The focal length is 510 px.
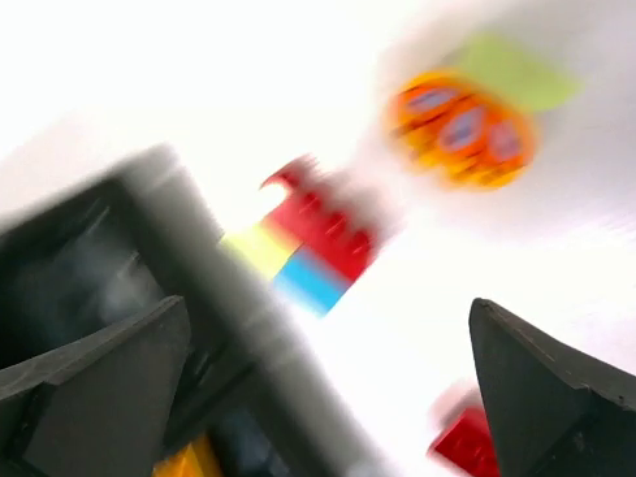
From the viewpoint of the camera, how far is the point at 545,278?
25.4cm

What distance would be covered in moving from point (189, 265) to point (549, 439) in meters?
0.22

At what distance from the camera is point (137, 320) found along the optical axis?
12.4cm

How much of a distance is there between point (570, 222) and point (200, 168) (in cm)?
18.9

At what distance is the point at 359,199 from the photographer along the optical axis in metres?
0.26

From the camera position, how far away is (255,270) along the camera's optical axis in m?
0.28

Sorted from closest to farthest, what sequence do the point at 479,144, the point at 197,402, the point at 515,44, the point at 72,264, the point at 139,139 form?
the point at 479,144, the point at 515,44, the point at 197,402, the point at 139,139, the point at 72,264

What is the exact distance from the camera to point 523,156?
0.20 m

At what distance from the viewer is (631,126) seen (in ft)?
0.74

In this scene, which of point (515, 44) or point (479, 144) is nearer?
point (479, 144)

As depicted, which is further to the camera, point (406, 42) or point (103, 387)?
point (406, 42)

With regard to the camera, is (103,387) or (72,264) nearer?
(103,387)

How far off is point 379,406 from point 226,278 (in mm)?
115

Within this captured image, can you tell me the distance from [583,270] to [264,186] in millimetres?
165

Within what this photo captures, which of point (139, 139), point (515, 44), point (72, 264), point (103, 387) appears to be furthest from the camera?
point (72, 264)

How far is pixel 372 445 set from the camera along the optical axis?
305 mm

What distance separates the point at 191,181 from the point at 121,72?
64 mm

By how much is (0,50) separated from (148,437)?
0.24m

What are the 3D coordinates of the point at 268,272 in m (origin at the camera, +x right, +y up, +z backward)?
(-0.024, -0.016, -0.247)

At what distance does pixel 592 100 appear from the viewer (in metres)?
0.23

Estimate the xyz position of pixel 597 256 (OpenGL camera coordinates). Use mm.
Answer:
(139, -9, -245)

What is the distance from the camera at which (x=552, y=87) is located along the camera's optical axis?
0.23 metres

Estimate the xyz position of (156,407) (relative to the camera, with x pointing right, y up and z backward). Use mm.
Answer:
(-40, -42, -129)
